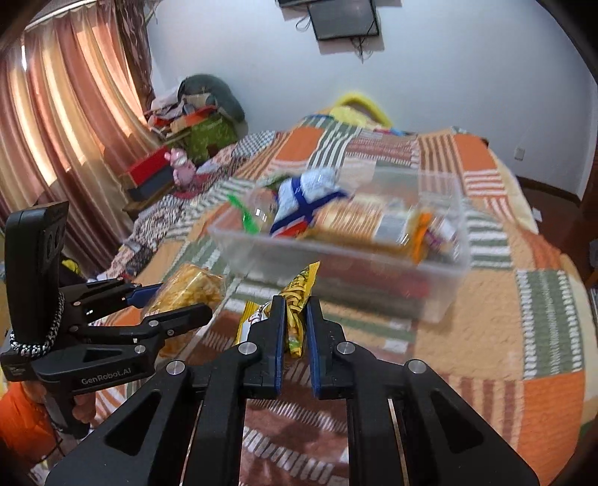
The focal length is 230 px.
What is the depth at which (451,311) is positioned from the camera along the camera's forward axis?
0.568ft

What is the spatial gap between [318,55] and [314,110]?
421mm

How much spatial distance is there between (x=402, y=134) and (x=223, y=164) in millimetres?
862

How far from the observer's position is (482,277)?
18.1cm

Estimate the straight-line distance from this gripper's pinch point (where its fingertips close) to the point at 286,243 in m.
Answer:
0.08

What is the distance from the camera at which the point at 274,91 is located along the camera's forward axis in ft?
4.58

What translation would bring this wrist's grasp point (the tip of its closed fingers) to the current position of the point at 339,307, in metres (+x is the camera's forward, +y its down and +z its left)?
(0.081, 0.019, -0.043)

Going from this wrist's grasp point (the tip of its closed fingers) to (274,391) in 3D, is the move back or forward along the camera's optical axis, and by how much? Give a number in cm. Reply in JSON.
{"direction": "back", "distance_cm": 6.4}

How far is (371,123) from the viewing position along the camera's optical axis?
2.459 feet

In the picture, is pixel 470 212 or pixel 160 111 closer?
pixel 470 212

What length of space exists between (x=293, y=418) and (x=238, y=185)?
0.59m

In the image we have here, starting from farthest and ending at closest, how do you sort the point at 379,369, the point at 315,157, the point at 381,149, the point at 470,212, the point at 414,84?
the point at 414,84, the point at 315,157, the point at 381,149, the point at 470,212, the point at 379,369

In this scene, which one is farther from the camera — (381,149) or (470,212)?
(381,149)

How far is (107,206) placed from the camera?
4.155 ft

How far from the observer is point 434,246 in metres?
0.16

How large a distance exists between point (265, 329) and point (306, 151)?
646mm

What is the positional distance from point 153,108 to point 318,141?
1.71 metres

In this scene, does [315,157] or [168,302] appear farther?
[315,157]

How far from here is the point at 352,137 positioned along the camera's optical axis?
633mm

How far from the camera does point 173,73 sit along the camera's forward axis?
1.43 m

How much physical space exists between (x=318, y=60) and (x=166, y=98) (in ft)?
3.97

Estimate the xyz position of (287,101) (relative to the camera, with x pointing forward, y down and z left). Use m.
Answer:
(1.432, -1.060, 0.035)

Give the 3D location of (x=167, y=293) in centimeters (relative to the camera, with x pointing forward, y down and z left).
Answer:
(15.8, 3.5, 9.6)

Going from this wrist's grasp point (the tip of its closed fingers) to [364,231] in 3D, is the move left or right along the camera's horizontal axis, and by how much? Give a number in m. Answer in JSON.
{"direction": "right", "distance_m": 0.049}

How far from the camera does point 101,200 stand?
1214 mm

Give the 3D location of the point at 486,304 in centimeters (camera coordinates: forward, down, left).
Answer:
(16.1, 5.4, -18.9)

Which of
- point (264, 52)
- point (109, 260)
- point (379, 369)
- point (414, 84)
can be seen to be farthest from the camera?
point (109, 260)
